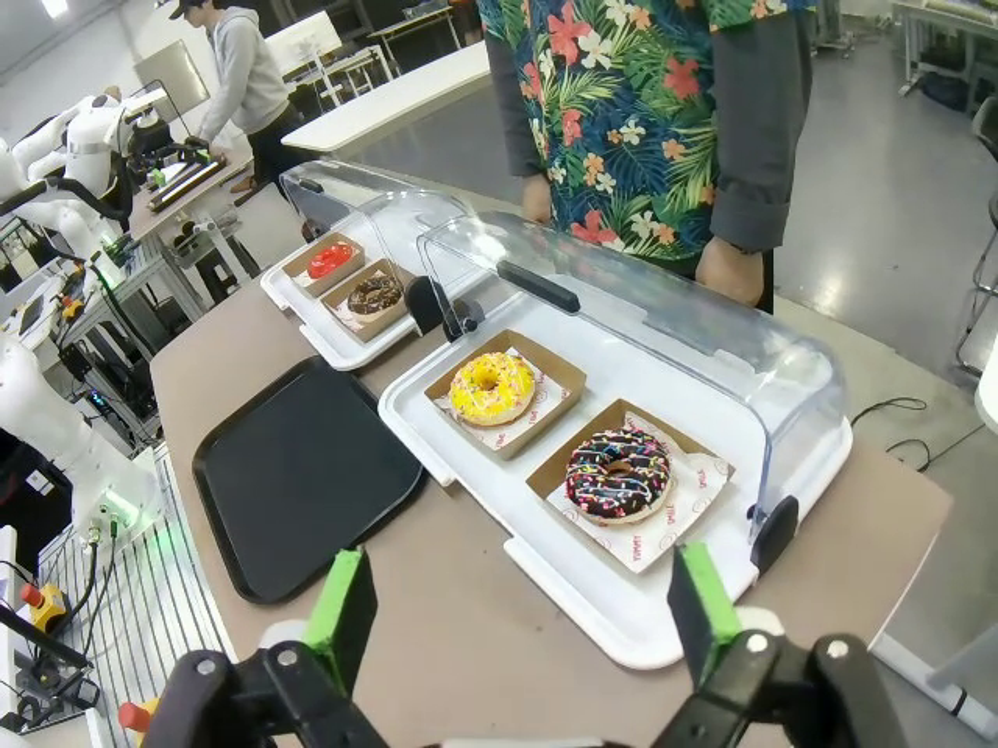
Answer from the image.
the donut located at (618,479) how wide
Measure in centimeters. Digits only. 9.1
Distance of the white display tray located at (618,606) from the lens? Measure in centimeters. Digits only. 42.7
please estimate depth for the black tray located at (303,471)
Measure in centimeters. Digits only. 65.4
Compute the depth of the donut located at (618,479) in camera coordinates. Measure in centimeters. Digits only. 46.8
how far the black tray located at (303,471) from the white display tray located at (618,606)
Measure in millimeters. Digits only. 413
